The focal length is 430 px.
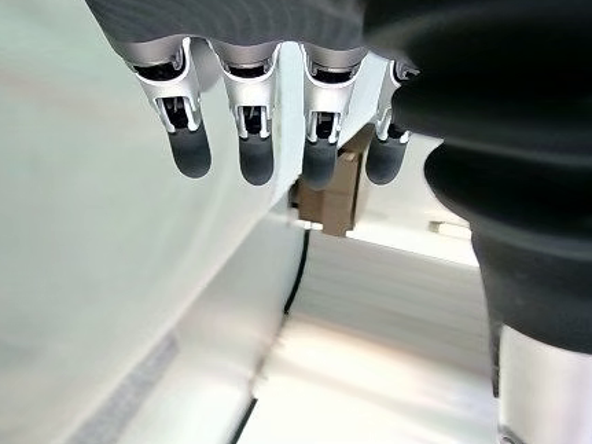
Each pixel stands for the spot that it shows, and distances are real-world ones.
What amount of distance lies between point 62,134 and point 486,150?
28.9 centimetres

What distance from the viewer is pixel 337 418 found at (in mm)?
1980

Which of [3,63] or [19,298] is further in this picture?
[19,298]

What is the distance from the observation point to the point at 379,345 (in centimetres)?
234.3

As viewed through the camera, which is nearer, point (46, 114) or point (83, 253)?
point (46, 114)

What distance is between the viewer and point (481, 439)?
6.324 ft

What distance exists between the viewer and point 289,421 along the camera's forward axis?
1.939 metres

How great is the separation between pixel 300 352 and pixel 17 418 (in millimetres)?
1995

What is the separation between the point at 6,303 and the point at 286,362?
2.022 metres

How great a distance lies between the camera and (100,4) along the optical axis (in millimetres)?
97

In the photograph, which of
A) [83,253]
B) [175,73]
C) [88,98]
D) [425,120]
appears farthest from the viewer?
[83,253]

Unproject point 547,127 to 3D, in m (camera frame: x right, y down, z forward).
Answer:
(0.036, -0.013, 0.065)

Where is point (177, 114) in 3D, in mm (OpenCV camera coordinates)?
(-42, -38, 157)

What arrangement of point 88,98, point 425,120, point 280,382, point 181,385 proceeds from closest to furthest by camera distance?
point 425,120
point 88,98
point 181,385
point 280,382

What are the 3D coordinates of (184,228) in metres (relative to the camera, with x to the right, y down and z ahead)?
(-0.126, 0.008, 0.483)

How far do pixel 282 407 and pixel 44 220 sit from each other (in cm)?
191.5

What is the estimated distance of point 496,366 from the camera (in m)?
0.111

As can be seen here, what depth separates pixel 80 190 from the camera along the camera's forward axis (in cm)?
32.6

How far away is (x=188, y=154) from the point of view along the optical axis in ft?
0.575

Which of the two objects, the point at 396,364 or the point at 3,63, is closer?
the point at 3,63

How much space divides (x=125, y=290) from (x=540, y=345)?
1.313ft

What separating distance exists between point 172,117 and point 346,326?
2.388 m

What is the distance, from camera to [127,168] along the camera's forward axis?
1.180 ft
